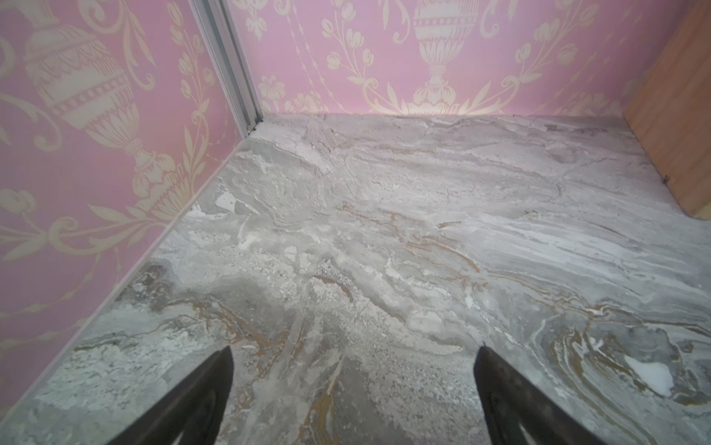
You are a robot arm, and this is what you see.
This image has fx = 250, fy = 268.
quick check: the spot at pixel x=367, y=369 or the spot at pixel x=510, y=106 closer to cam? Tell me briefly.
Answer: The spot at pixel x=367, y=369 is nearer.
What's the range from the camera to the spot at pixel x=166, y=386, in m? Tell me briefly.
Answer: That's 0.160 m.
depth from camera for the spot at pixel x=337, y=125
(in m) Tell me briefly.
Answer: That's 0.379 m.
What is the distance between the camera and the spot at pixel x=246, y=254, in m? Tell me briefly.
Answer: Looks like 0.227 m.
